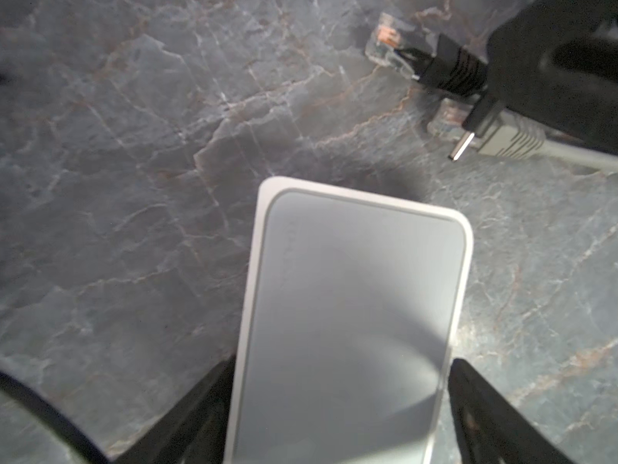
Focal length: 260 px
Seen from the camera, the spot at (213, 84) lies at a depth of 9.2 cm.
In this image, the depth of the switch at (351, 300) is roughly 8.0 cm.
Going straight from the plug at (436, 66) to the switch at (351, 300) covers 7.9 cm.
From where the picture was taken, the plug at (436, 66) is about 8.4 cm away.
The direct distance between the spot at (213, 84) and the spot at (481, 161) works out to 10.6 cm.
